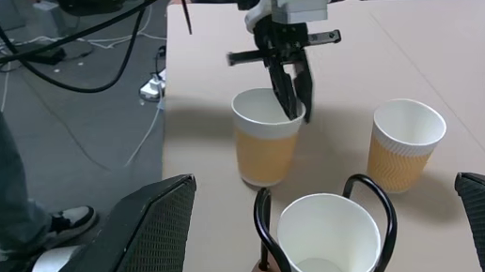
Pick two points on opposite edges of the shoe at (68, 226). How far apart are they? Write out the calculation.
Physical size ≈ 9.0 cm
Edges: (62, 211), (73, 237)
Size in pixels = √((73 − 62)² + (237 − 211)²) = 28 px
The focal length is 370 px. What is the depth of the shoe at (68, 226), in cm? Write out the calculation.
Distance from the camera = focal length × physical size ÷ size in pixels = 370 × 9.0 ÷ 28 = 118.9 cm
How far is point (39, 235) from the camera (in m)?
1.078
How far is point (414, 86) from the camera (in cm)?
56.9
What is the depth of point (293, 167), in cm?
43.0
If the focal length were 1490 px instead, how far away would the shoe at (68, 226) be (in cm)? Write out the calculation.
Distance from the camera = focal length × physical size ÷ size in pixels = 1490 × 9.0 ÷ 28 = 478.9 cm
